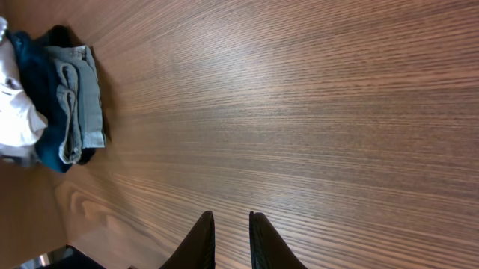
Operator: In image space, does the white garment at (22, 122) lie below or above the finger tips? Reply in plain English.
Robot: In the photo, the white garment at (22, 122) is above the finger tips.
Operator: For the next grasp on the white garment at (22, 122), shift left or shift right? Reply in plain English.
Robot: In the photo, the white garment at (22, 122) is found to the left of the gripper.
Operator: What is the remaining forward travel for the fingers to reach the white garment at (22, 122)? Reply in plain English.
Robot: For the fingertips to be even with the white garment at (22, 122), the arm must advance 27.9 cm.
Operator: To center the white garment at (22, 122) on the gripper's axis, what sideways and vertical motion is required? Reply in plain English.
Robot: In the end effector's frame, pointing the fingers straight at the white garment at (22, 122) calls for a shift of 34.1 cm left and 7.0 cm down.
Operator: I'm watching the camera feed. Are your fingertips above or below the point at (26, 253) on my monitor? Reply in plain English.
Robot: The fingertips appear above the point at (26, 253) in the picture.
